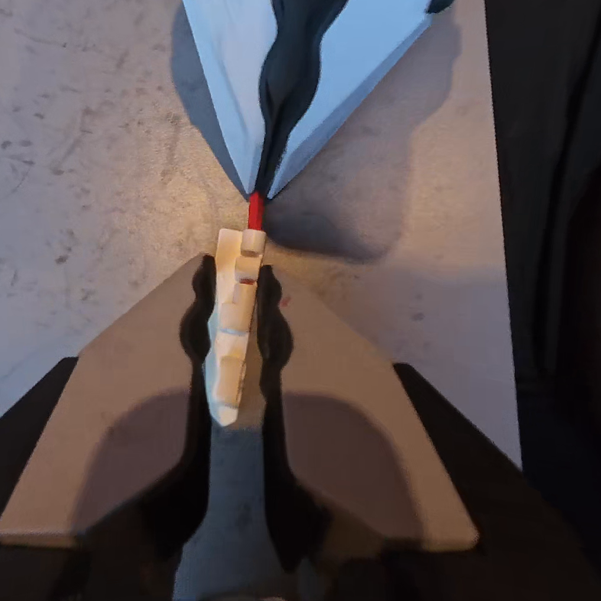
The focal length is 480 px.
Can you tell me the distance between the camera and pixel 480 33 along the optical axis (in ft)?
0.562

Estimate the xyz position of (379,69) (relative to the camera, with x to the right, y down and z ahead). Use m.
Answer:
(0.018, -0.057, 0.123)

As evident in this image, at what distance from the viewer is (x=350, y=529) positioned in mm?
66

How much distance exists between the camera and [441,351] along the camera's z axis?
0.163 m

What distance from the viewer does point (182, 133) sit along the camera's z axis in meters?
0.153

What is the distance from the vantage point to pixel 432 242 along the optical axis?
165 mm

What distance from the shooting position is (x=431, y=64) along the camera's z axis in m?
0.168

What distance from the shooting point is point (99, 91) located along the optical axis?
149 mm

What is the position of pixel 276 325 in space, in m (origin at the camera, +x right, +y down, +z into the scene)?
(-0.006, 0.006, 0.106)

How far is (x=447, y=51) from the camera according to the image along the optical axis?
0.554 feet

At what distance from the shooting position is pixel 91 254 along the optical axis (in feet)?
0.478
